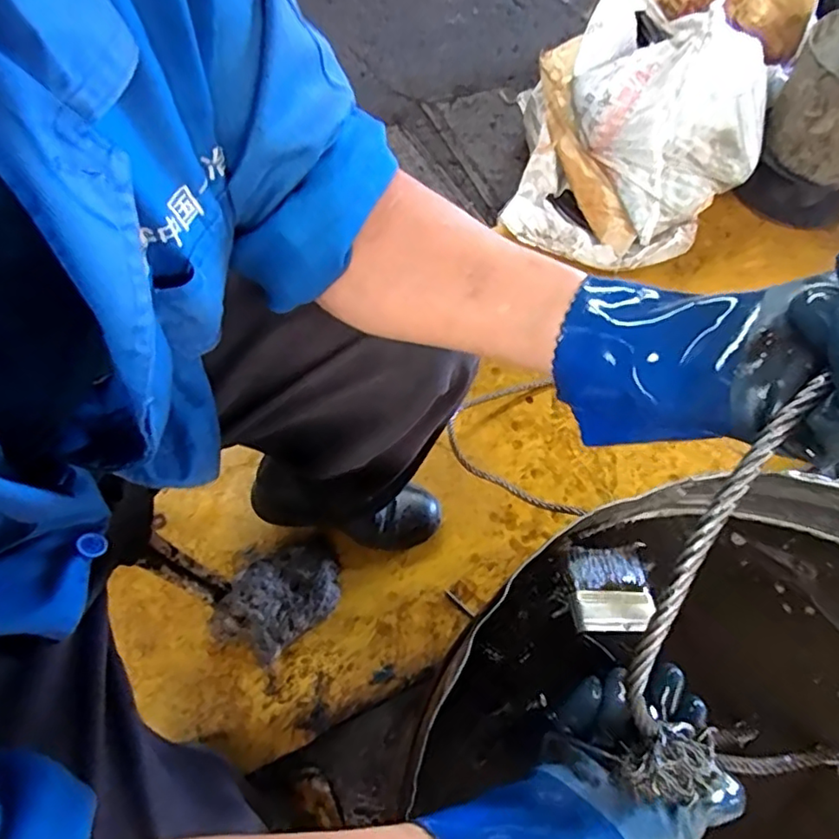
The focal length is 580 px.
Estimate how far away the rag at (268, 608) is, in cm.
83.6
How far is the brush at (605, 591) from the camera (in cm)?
47.9
